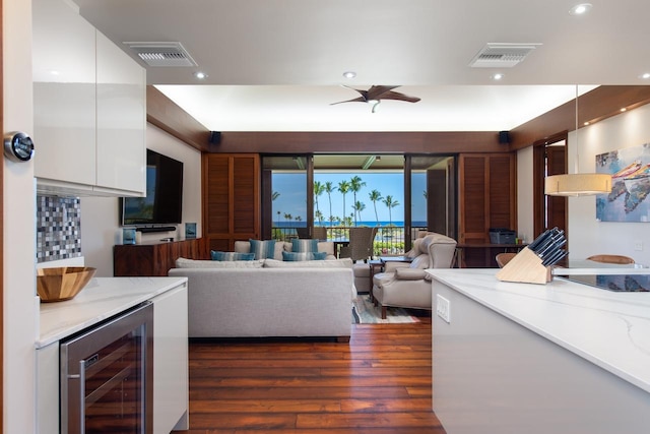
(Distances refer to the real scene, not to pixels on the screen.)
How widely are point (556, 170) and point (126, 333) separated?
6546 millimetres

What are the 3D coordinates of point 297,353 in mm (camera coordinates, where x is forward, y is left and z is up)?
(3520, 257, -1254)

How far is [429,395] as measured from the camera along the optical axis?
265 cm

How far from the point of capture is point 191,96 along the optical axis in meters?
5.70

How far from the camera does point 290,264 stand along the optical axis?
3850mm

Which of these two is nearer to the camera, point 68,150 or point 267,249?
point 68,150

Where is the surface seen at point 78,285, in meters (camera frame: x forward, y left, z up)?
(1.62, 1.04, -0.29)

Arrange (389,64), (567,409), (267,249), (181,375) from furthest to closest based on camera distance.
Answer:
(267,249), (389,64), (181,375), (567,409)

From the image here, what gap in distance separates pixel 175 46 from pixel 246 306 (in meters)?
2.33

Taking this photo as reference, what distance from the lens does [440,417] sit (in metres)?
2.22

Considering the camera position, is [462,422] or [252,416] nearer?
[462,422]

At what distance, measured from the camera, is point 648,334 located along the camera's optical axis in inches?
40.3

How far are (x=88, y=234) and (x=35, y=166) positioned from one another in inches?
91.9

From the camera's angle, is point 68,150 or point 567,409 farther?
point 68,150

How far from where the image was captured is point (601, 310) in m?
1.29

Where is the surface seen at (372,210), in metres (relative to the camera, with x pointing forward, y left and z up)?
(12.24, -1.51, 0.20)

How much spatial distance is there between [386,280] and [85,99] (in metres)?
3.79

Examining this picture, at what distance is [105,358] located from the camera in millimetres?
1371

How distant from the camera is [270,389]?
9.12ft

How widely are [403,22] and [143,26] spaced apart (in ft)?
5.71

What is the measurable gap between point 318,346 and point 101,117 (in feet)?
8.98

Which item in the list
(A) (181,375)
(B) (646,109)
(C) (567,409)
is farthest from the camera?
(B) (646,109)

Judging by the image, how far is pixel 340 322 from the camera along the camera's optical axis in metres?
3.75
